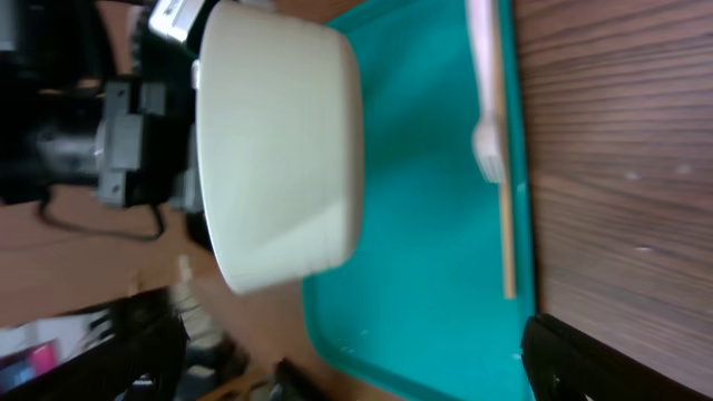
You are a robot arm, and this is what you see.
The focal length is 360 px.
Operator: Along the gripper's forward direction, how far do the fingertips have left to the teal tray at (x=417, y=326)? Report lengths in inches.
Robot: 8.5
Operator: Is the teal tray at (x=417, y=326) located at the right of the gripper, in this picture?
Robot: yep
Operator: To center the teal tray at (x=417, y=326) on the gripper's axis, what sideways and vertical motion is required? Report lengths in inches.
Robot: right 2.5, down 8.1
